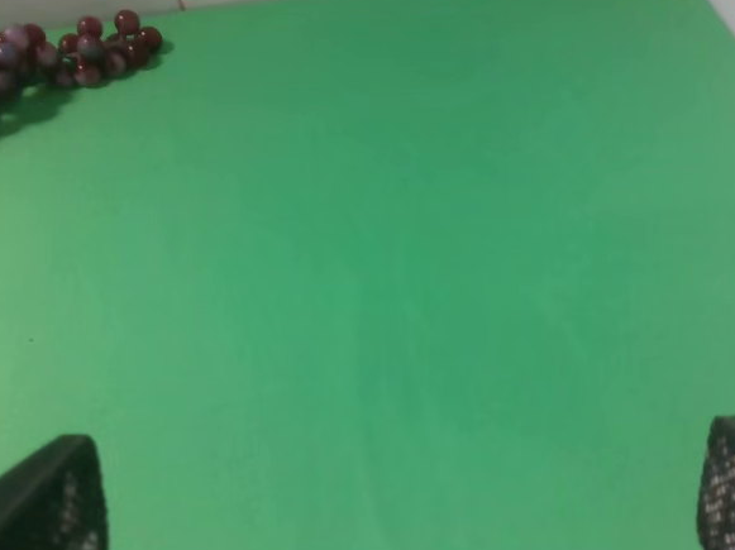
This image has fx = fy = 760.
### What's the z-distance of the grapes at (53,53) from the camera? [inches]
20.5 in, roughly.

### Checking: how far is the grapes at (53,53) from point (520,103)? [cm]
Best guess: 31.9 cm.

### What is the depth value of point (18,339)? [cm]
About 42.0 cm from the camera.

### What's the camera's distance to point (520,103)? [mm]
Maybe 524 mm.

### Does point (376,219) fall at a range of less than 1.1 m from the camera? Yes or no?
Yes.

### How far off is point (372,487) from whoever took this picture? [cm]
35.1 cm or so.

